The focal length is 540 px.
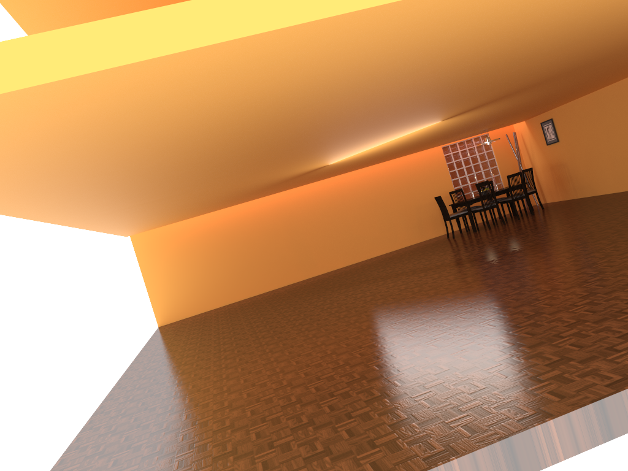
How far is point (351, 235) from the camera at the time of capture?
10647mm

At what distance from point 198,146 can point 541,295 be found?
2.68 metres

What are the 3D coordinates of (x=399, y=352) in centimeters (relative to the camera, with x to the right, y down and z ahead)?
(58, 79, 367)

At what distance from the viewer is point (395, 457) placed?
2.20 meters

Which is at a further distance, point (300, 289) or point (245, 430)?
point (300, 289)

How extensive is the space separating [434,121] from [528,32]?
9.85 ft

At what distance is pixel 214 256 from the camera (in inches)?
400

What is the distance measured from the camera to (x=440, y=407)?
256cm

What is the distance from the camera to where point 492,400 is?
246 cm

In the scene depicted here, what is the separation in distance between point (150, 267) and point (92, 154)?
7.28 meters

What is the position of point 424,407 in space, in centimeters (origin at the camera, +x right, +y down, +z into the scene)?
(53, 83, 261)

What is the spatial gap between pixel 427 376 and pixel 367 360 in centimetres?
74

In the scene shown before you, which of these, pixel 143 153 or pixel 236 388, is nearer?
pixel 143 153

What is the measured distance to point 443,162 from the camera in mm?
11040

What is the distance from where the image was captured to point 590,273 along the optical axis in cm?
421

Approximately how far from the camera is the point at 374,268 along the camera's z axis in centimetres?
880

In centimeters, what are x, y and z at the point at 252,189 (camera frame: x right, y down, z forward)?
(-88, -66, 788)

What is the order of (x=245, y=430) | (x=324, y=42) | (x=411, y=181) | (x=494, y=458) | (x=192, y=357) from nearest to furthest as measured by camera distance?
1. (x=494, y=458)
2. (x=324, y=42)
3. (x=245, y=430)
4. (x=192, y=357)
5. (x=411, y=181)

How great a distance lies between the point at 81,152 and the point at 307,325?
3.30 meters

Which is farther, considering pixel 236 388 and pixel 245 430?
pixel 236 388

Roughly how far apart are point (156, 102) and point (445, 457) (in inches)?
74.7

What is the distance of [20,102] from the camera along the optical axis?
75.6 inches

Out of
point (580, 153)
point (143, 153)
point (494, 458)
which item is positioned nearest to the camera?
point (494, 458)
